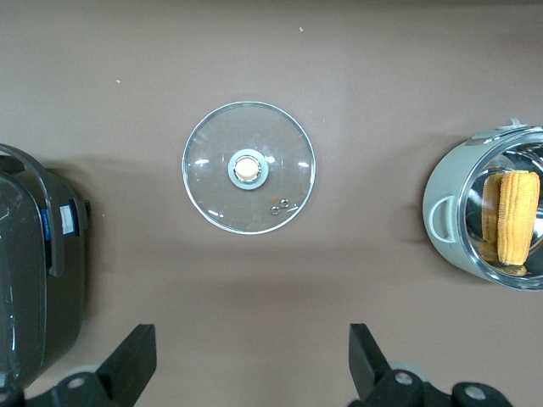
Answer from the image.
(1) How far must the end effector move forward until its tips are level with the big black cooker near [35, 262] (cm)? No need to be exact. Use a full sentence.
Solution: The approach-axis offset between the TCP and the big black cooker near [35, 262] is 29 centimetres.
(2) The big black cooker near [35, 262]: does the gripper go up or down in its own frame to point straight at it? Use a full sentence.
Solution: To aim directly at the big black cooker near [35, 262], the end effector must shift, in its own frame, down.
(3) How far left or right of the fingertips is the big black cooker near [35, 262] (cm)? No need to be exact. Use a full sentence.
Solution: The left/right gap between the gripper fingers and the big black cooker near [35, 262] measures 33 centimetres to the left.
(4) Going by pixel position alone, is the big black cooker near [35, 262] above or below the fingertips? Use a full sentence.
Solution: In the 2D image, the big black cooker near [35, 262] is above the fingertips.
